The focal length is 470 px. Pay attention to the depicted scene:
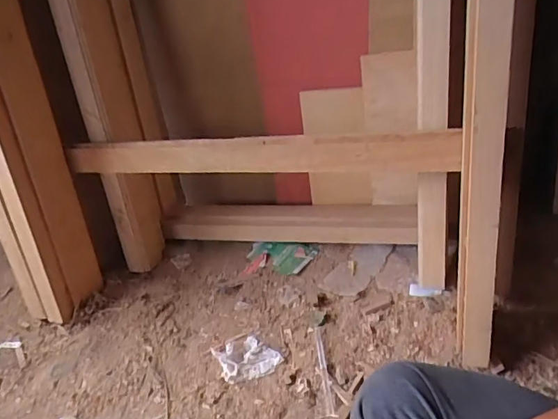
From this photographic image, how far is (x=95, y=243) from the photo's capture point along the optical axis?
1.090 meters

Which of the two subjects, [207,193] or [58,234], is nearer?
[58,234]

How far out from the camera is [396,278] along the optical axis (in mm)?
1007

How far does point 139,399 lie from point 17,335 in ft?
1.240

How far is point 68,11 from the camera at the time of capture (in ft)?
2.943

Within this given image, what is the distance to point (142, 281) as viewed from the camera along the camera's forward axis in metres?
1.109

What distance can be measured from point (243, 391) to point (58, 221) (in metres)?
0.515

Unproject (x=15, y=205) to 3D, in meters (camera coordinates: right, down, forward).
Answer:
(-0.502, -0.007, 0.931)

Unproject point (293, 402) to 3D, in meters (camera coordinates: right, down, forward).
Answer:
(0.025, 0.324, 0.782)

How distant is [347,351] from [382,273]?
0.757ft

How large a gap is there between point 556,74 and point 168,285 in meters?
1.067

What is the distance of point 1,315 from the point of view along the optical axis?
1096 mm

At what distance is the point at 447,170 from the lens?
2.584 feet

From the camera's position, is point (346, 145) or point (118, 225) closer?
point (346, 145)

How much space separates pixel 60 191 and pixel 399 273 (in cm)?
73.4

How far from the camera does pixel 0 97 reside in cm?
86.1

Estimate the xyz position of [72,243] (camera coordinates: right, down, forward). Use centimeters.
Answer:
(-43.4, 7.3, 101.4)

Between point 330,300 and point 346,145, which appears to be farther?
point 330,300

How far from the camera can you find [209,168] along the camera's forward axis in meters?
0.907

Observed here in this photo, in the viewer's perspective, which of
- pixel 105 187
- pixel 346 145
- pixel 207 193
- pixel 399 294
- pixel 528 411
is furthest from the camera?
pixel 207 193

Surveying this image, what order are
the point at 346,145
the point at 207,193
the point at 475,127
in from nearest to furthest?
the point at 475,127 → the point at 346,145 → the point at 207,193

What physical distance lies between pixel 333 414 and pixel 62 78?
31.36 inches

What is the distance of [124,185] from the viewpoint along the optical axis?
1017 millimetres
